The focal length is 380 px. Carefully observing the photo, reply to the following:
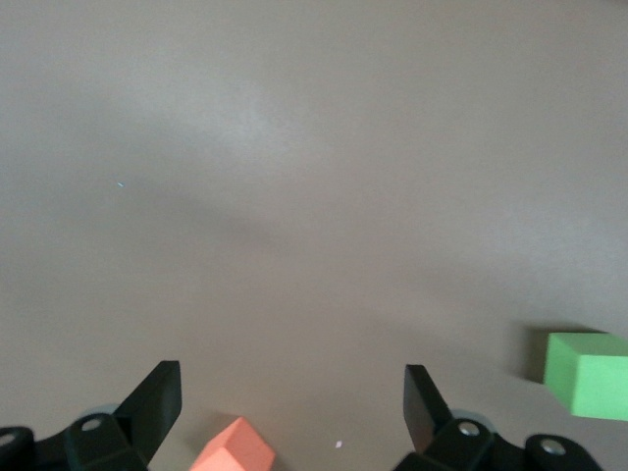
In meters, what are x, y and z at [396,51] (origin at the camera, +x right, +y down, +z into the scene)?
(0.083, -0.195, 0.391)

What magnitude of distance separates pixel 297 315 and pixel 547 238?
27.6 centimetres

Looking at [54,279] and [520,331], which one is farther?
[54,279]

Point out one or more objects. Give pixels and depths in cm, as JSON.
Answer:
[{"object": "orange cube", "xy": [234, 448], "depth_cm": 41.6}, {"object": "green cube", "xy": [588, 373], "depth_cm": 33.9}]

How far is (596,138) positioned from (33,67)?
2.069ft

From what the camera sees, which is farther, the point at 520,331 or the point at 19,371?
the point at 19,371

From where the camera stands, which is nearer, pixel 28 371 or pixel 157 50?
pixel 157 50

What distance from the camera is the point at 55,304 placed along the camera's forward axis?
18.98 inches

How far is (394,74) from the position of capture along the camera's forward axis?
1.291 ft

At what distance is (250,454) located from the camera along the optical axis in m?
0.43

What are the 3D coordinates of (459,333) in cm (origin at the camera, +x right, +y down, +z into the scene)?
(15.4, 10.1, 41.0)

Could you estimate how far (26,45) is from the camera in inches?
17.79

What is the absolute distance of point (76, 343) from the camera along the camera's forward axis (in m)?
0.48

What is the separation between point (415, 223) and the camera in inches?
15.96

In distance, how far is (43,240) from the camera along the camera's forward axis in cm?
47.5

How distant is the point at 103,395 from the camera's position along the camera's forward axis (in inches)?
19.08

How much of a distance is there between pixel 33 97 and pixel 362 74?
396 millimetres

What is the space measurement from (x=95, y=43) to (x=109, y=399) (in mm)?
437
